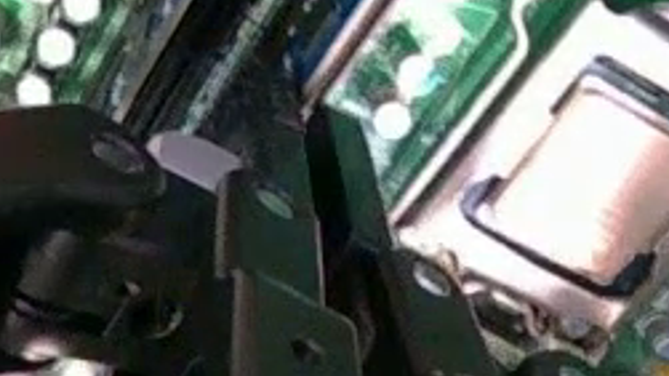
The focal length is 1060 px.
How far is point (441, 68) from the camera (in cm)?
18.2
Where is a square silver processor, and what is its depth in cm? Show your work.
Position in the image: (614, 174)
Edges: (543, 254), (659, 118)
Size in the image = √((659 − 543)² + (254 − 118)²) = 179 px
Physical size ≈ 3.1 cm
Depth = focal length × physical size ÷ size in the image = 1060 × 3.1 ÷ 179 = 18.4 cm
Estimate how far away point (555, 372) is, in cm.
12.2
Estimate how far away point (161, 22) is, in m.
0.160
